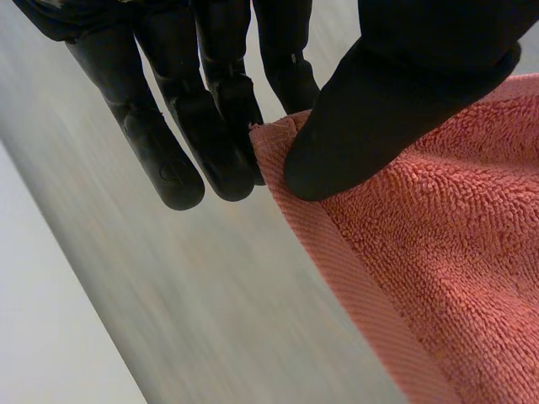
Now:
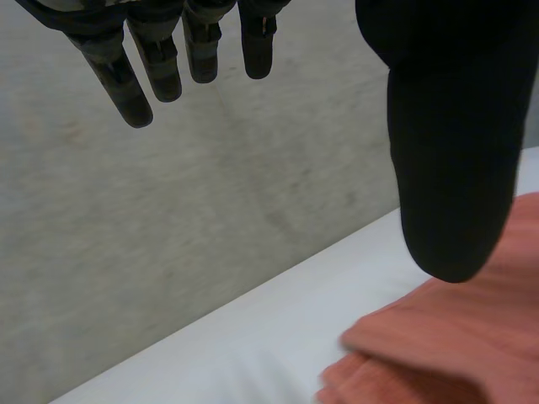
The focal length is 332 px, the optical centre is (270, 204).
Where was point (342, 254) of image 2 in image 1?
out of view
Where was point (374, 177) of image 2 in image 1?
out of view
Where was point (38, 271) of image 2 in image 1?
[264, 363]
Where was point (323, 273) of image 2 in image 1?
out of view
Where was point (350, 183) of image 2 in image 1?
out of view
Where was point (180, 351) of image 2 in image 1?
out of view
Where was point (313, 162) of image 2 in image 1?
out of view
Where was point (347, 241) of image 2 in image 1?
out of view
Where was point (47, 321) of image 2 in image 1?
out of view
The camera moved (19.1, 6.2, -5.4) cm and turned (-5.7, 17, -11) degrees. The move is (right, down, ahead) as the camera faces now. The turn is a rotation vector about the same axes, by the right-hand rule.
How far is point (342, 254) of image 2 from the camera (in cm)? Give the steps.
Match in image 1: out of view, so can't triangulate
Depth ≈ 62.6 cm
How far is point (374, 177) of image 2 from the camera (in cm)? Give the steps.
Match in image 1: out of view, so can't triangulate
Depth ≈ 77.1 cm
